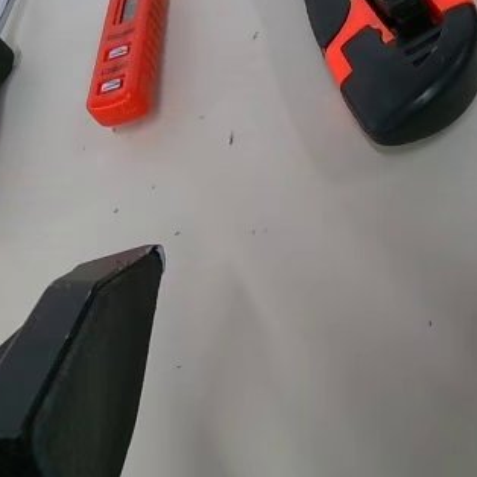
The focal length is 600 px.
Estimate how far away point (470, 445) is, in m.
0.099
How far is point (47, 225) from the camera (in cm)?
15.9
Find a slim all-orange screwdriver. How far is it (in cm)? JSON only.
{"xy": [131, 41], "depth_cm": 16.9}
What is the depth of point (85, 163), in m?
0.165
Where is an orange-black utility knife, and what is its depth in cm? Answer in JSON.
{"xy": [395, 22], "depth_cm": 13.7}
